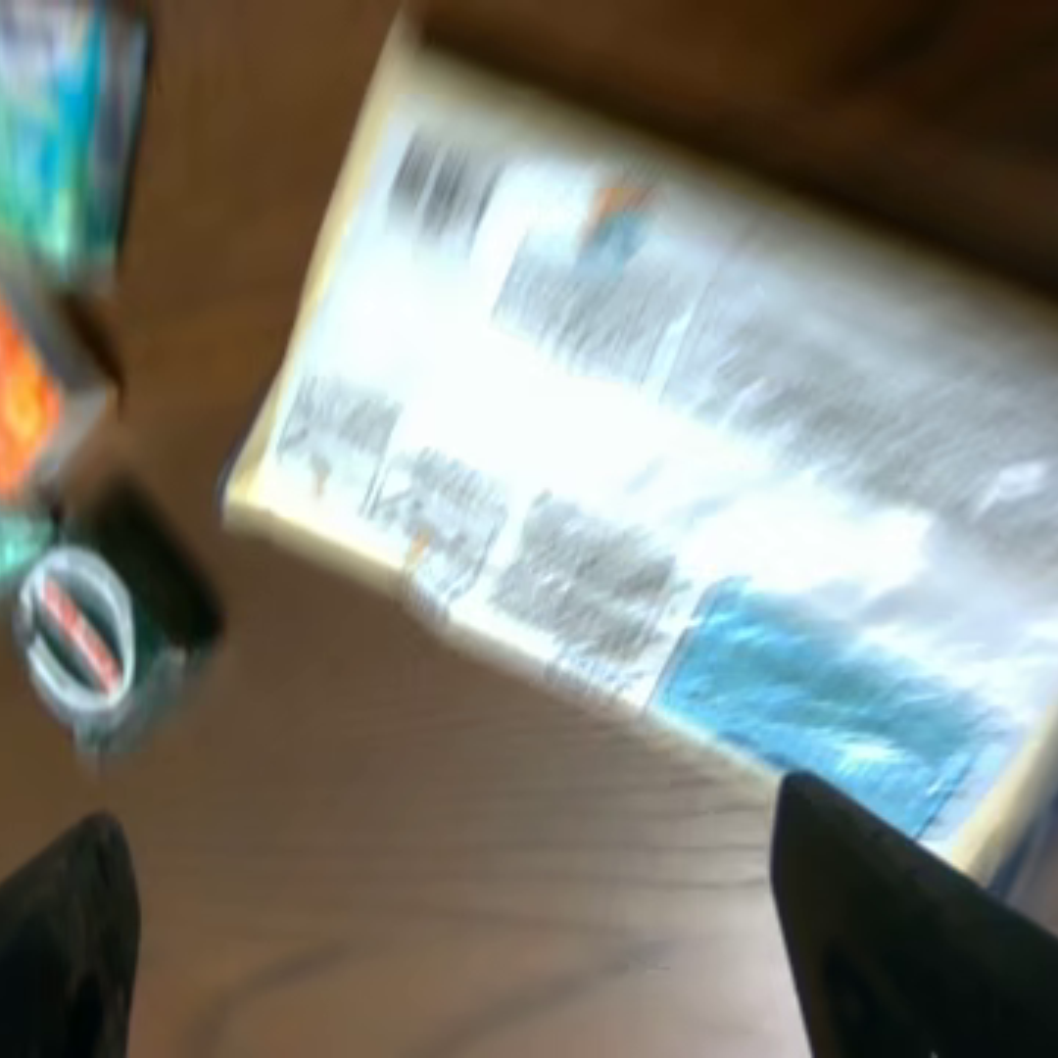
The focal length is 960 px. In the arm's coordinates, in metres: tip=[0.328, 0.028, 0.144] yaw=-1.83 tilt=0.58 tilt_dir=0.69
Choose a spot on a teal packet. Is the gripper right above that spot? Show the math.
Teal packet: at (60, 86)
Going straight down, the gripper lands at: (740, 606)
Error right in the picture ≈ -0.196 m
Error up in the picture ≈ 0.147 m
Picture right, in the arm's axes = (cos(yaw), sin(yaw)) = (cos(-1.83), sin(-1.83)) = (-0.256, -0.967)
Picture up, in the arm's axes = (-sin(yaw), cos(yaw)) = (0.967, -0.256)
Move = error right × picture right + error up × picture up = -0.196 × (-0.256, -0.967) + 0.147 × (0.967, -0.256) = (0.192, 0.152) m
Target = tip + move = (0.328, 0.028) + (0.192, 0.152) = (0.520, 0.180) m
Distance to move = √(0.192² + 0.152²) = 0.245 m
Lined up (within 0.02 m)? 0.245 ≥ 0.02, so no
